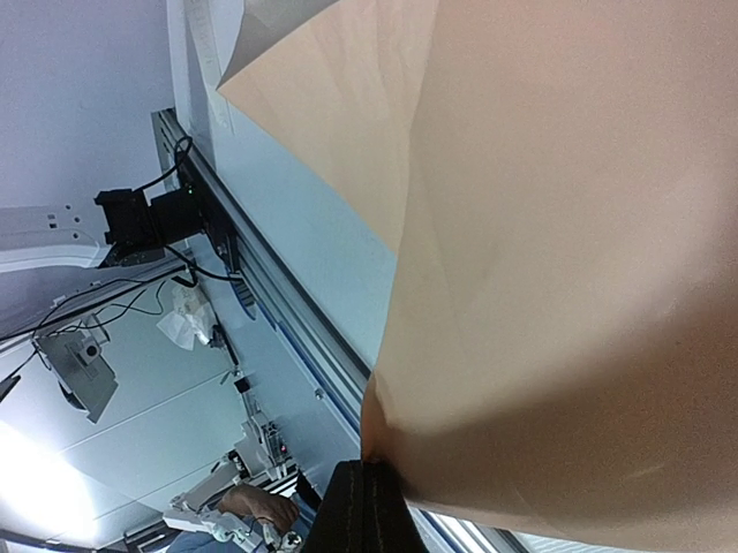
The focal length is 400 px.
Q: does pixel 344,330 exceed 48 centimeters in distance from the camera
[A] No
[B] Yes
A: [A] No
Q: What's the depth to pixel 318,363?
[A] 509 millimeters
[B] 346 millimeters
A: [B] 346 millimeters
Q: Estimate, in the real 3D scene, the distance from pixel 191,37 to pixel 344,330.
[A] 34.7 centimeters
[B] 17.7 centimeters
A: [A] 34.7 centimeters
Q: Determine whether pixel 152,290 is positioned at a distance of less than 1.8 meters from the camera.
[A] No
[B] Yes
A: [B] Yes
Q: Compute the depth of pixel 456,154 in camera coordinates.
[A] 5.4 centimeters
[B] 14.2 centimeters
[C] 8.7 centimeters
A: [B] 14.2 centimeters
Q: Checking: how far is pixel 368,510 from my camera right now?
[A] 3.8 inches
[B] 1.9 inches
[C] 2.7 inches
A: [C] 2.7 inches
